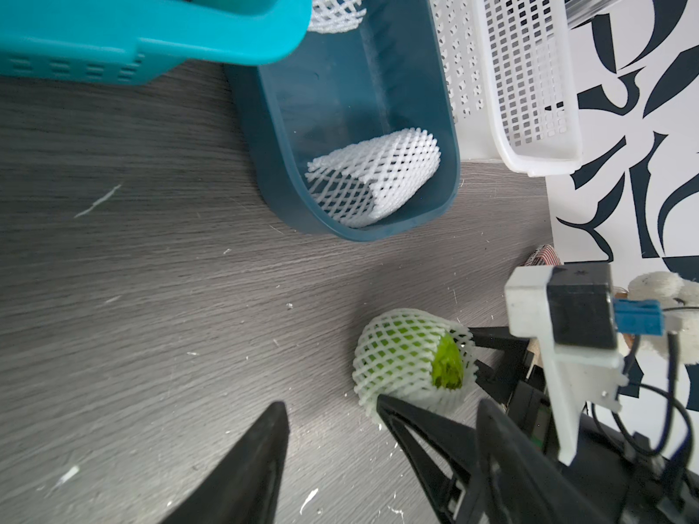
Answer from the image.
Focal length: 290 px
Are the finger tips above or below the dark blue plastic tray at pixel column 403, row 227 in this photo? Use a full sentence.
The finger tips appear below the dark blue plastic tray at pixel column 403, row 227 in the photo.
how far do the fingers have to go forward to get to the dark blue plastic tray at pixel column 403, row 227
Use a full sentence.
The along-axis distance from the fingertips to the dark blue plastic tray at pixel column 403, row 227 works out to 4.7 inches.
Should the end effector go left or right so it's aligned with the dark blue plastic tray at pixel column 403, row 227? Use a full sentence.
To bring the tool in line with the dark blue plastic tray at pixel column 403, row 227, nudge it right.
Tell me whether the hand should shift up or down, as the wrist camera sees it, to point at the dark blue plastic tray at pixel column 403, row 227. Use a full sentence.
Going by the hand-eye camera, the hand must shift toward the dark blue plastic tray at pixel column 403, row 227 up.
